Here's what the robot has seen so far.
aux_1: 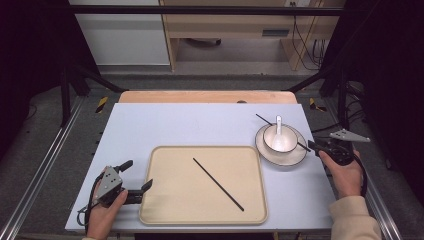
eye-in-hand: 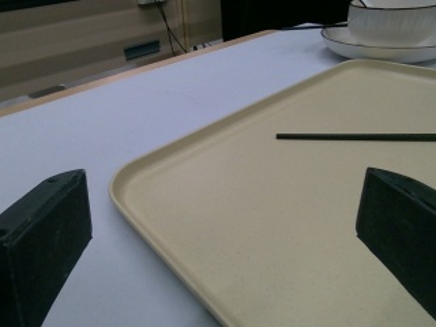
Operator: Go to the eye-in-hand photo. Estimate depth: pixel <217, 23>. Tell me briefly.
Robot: 64.9in, roughly.
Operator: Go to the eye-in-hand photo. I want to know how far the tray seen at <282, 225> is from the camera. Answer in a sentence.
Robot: It's 7.4in away.
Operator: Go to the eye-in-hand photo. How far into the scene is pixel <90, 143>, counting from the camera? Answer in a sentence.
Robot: I'd estimate 11.0in.
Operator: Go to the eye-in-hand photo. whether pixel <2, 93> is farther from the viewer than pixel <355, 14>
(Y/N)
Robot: Y
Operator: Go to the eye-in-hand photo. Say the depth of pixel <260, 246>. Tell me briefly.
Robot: Roughly 6.9in.
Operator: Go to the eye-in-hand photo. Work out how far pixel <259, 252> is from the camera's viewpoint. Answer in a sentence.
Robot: Its depth is about 6.8in.
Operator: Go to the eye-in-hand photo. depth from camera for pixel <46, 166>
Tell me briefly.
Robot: 9.8in.
